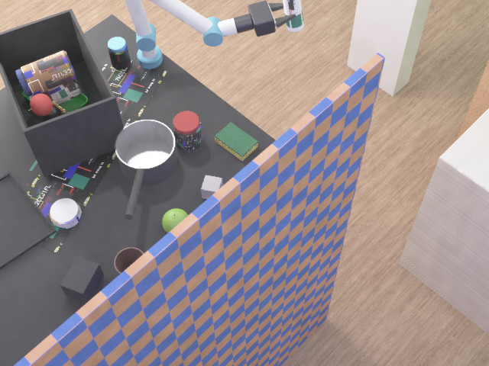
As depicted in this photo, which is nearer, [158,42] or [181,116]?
[181,116]

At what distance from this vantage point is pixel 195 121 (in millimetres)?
2053

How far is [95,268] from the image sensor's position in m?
1.851

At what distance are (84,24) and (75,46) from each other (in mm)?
1521

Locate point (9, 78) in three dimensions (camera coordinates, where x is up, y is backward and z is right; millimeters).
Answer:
(327, -2228, -730)

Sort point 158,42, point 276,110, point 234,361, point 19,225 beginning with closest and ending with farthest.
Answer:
1. point 19,225
2. point 234,361
3. point 276,110
4. point 158,42

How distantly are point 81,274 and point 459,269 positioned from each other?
4.735 ft

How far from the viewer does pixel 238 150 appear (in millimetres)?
2089

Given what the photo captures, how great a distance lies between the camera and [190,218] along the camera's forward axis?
133.7 centimetres

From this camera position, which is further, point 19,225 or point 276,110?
point 276,110

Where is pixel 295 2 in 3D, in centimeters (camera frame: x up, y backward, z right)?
(53.4, -211.8, 15.0)

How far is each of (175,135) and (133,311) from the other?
0.800m

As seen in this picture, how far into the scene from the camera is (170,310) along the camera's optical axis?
1.512m

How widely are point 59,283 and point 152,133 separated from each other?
1.688ft

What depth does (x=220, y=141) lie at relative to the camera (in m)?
2.113

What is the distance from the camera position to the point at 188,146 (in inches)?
82.33

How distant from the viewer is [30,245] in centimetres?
195.1
